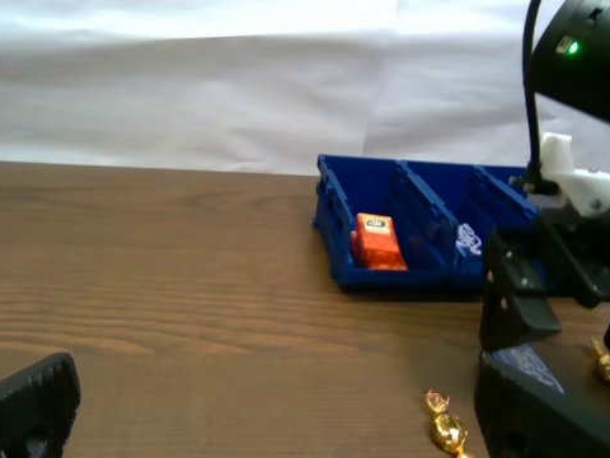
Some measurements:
The gold candy at <447, 431> sideways from the fingers: how far? -> 10.9cm right
Still short of the gold candy at <447, 431> after the jaws advance 7cm straight ahead? Write 1 for yes and 0 for no. -> 1
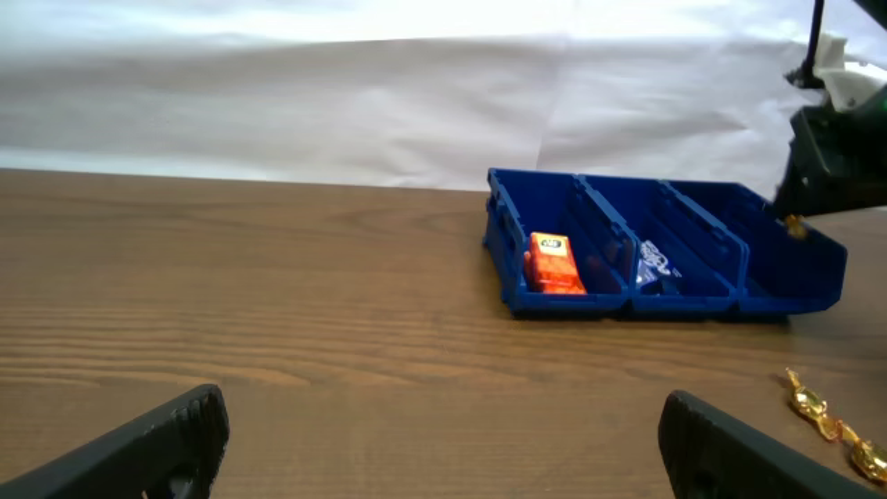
The orange pack sideways from the fingers: how far? -> 8.3cm right
Still short of the gold candy at <808, 402> after the jaws advance 9cm straight ahead? Write 1 for yes and 0 for no. -> 1
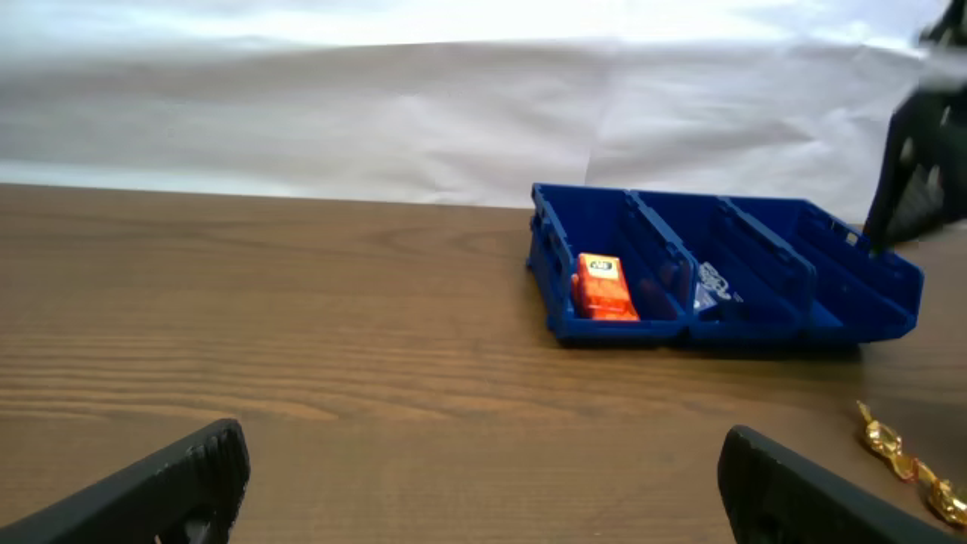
The orange pack sideways from the fingers: how far? -> 8.5cm right
Still short of the orange pack after the jaws advance 50cm straight ahead? Write 1 for yes and 0 for no. -> 0
